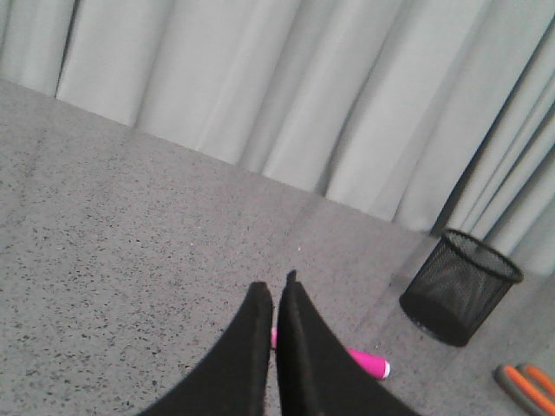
Q: how far between the spot at [204, 348] and the bin located at [460, 285]
1. 16.7 centimetres 2. 26.2 centimetres 3. 41.2 centimetres
A: 2
Q: Of the spot at [374, 322] and the spot at [493, 147], is the latter farther from the camera?
1. No 2. Yes
A: 2
Q: what depth is the bin located at [460, 285] at
1. 70.0 centimetres 2. 115.5 centimetres 3. 42.4 centimetres
A: 3
